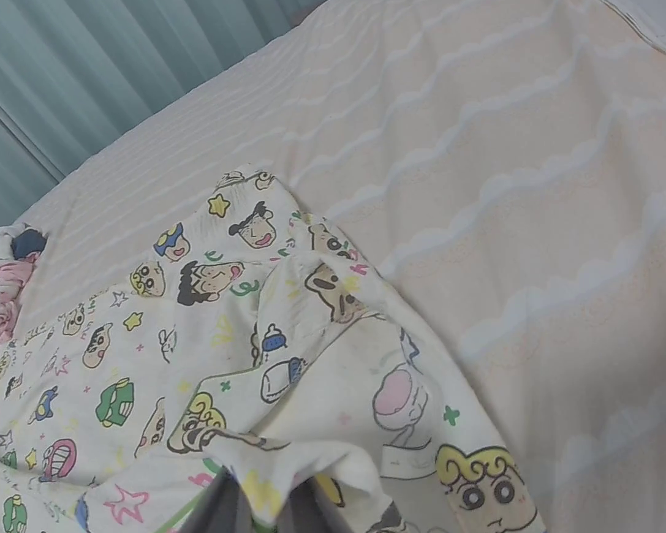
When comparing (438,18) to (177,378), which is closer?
(177,378)

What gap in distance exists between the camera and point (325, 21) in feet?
1.862

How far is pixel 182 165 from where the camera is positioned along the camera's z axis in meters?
0.505

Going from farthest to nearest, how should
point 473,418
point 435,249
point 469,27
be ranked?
point 469,27 → point 435,249 → point 473,418

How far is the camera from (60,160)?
1185mm

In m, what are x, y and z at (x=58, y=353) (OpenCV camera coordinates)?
(-0.323, 0.103, 0.278)

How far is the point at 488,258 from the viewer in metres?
0.194

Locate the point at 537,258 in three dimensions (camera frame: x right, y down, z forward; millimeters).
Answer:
(121, -6, 179)

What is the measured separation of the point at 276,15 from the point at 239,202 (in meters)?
1.433

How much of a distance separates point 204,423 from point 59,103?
1685 millimetres

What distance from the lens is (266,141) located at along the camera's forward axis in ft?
1.398

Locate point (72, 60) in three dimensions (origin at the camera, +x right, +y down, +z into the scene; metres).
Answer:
(-1.069, -0.947, 0.946)

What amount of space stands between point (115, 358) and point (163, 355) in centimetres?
6.6

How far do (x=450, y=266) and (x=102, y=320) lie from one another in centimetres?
34.2

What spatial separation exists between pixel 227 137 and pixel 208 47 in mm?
1054

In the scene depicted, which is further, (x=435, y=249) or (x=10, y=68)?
(x=10, y=68)

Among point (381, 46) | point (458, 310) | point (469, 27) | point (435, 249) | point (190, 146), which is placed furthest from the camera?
point (190, 146)

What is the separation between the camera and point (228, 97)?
71.3 cm

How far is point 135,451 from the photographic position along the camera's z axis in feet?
0.593

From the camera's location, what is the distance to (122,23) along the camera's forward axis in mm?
951

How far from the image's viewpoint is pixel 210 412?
17.4 cm

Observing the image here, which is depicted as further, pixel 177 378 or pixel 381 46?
pixel 381 46

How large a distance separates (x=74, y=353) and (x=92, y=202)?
53.5 centimetres
